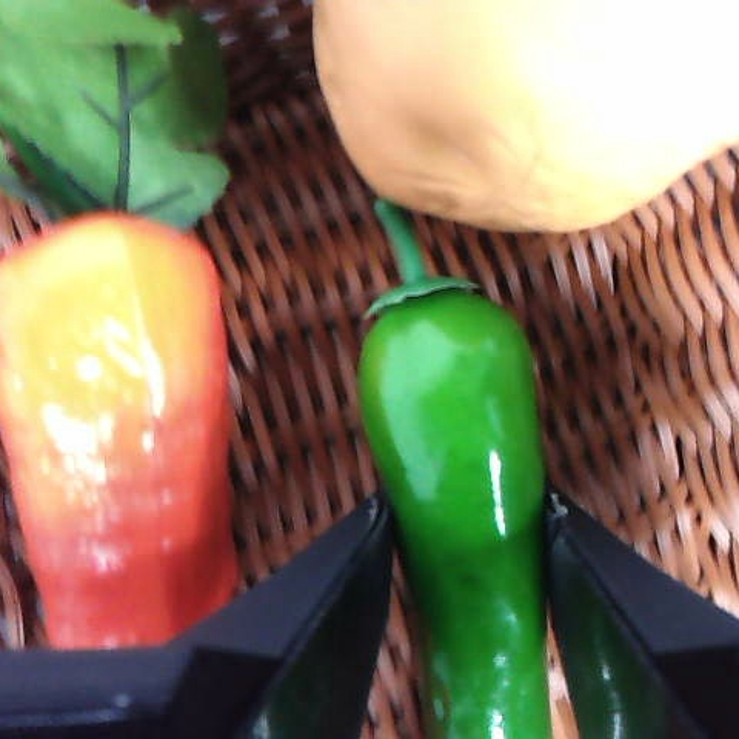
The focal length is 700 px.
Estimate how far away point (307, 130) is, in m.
0.163
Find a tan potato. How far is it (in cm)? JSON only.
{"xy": [571, 100], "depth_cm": 9.0}
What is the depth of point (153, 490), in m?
0.123
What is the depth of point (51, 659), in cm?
5.6
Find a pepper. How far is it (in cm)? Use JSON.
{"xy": [459, 510], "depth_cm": 11.2}
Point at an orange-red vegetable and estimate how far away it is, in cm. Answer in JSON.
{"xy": [110, 424], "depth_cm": 12.0}
